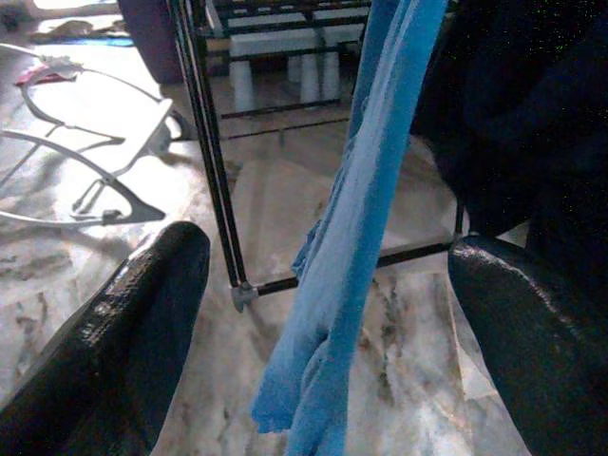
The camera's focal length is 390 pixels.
How far away does the surface at (417, 414) sit from the point where this was shot?
Roughly 68.8 centimeters from the viewpoint.

How far away does the surface at (567, 300) sit from the point where this was shot?
Roughly 6.5 centimeters from the viewpoint.

How far away does the surface at (501, 271) sit from the point where this was shot?
Roughly 7.9 centimeters from the viewpoint.

How far away does the surface at (465, 362) sit from the point where this was shot?
Roughly 75.5 centimeters from the viewpoint.

